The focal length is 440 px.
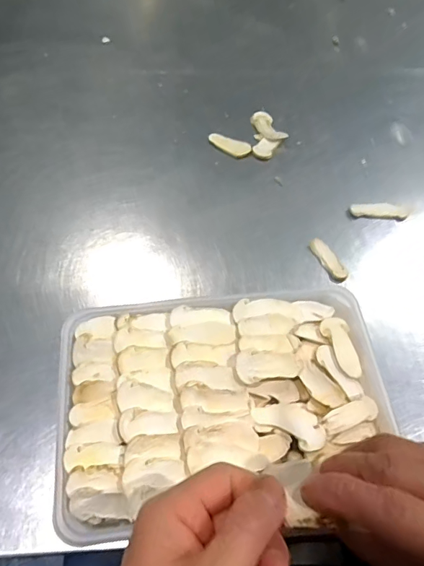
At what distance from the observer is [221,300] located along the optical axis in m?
0.354

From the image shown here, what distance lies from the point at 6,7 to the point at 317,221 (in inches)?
21.40

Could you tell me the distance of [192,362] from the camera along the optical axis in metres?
0.315

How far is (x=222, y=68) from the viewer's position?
1.802 feet

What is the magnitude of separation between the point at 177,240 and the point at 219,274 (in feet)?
0.179

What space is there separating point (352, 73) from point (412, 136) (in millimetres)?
126

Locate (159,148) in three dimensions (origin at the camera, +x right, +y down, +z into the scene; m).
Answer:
(-0.057, -0.144, 0.467)

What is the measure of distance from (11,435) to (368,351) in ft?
0.894

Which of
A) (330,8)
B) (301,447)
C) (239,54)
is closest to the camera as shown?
(301,447)

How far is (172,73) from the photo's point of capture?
0.541 metres

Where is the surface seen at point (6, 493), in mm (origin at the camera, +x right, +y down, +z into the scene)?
(-141, 144, 300)

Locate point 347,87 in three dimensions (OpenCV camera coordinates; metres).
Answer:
(0.165, -0.238, 0.535)

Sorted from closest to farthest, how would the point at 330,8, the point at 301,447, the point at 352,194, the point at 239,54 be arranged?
the point at 301,447, the point at 352,194, the point at 239,54, the point at 330,8

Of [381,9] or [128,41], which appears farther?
[381,9]

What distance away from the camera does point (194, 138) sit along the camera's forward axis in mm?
478

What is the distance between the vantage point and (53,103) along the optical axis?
0.496 m

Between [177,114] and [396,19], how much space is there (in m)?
0.372

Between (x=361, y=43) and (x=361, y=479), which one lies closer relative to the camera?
(x=361, y=479)

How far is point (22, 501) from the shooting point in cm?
29.9

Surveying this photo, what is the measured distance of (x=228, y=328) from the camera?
1.111 ft

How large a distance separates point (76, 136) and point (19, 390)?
27.6 centimetres

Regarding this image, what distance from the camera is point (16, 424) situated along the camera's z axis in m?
0.322

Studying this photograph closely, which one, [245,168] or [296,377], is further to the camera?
[245,168]
